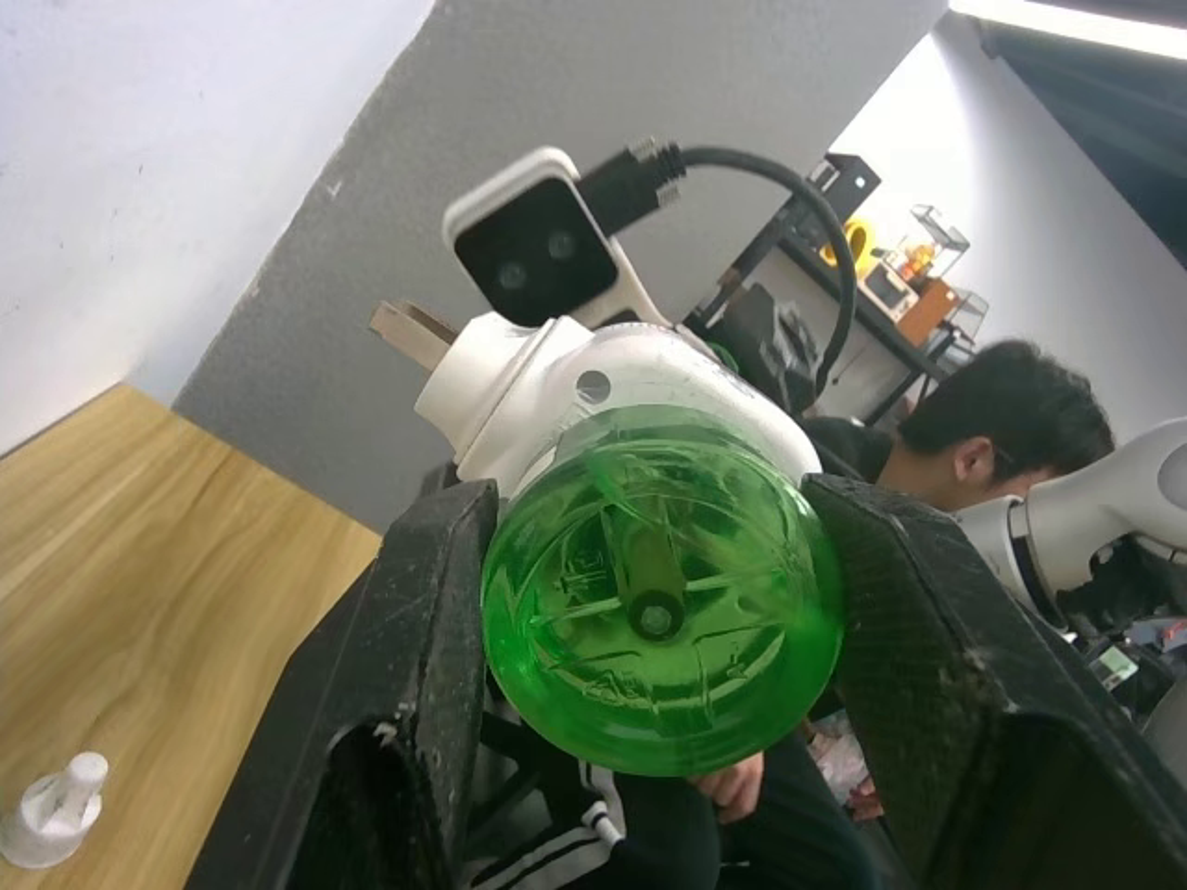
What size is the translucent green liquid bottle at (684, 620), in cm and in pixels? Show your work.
Physical span ≈ 4.4 cm
Opposite edges: (520, 494), (805, 713)
Apparent span = √((805 - 520)² + (713 - 494)²) = 359 px
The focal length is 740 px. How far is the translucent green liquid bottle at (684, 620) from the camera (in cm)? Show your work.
Distance from the camera = focal length · physical span / apparent span = 740 · 4.4 / 359 = 9.1 cm
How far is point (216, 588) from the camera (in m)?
0.411
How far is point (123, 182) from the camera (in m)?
0.297
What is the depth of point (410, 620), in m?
0.066
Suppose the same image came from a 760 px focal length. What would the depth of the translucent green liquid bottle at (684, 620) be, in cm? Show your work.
Distance from the camera = focal length · physical span / apparent span = 760 · 4.4 / 359 = 9.3 cm
